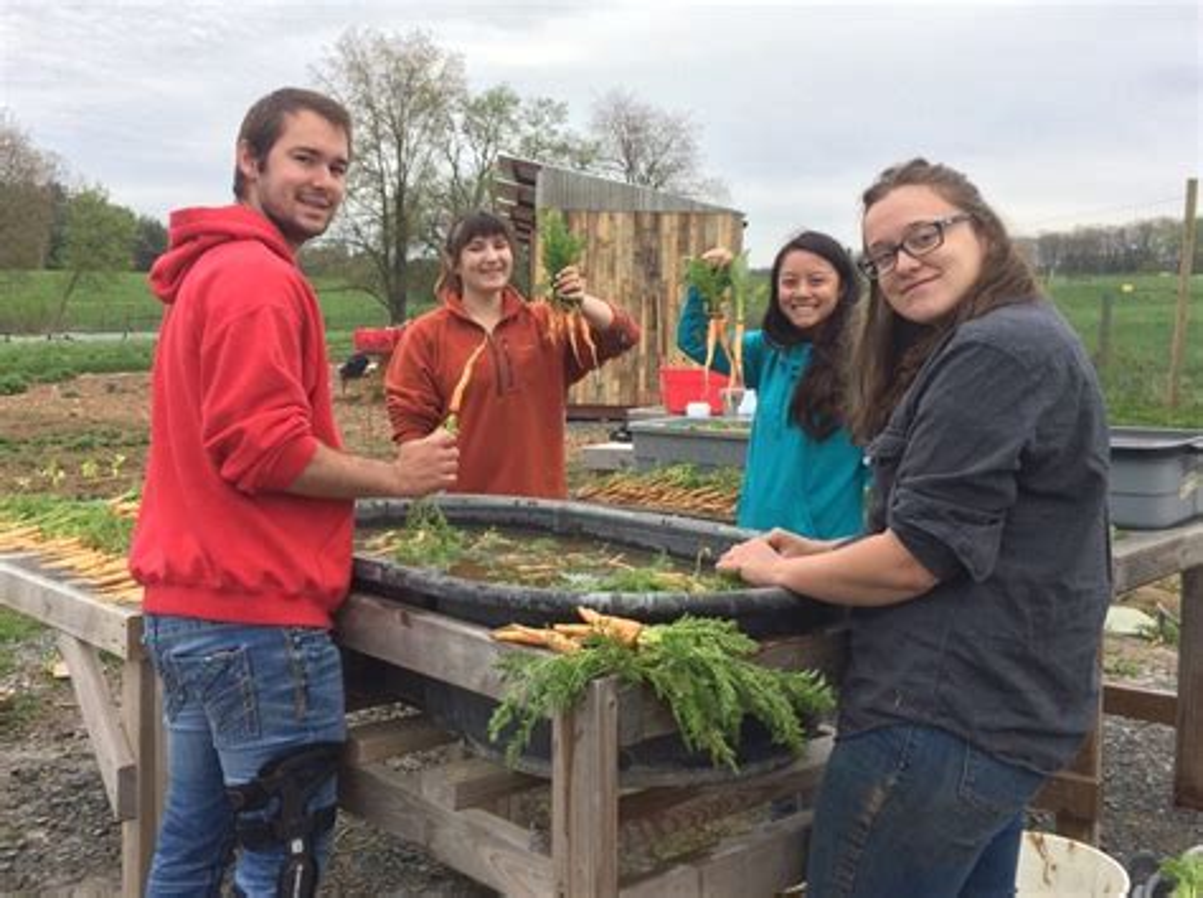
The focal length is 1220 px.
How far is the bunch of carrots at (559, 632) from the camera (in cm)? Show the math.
Endpoints: (493, 637), (642, 623)
Real size ≈ 26.1 cm
Size in pixels = √((642 − 493)² + (637 − 623)²) = 150 px
Depth = focal length × real size ÷ size in pixels = 1220 × 26.1 ÷ 150 = 212.3 cm
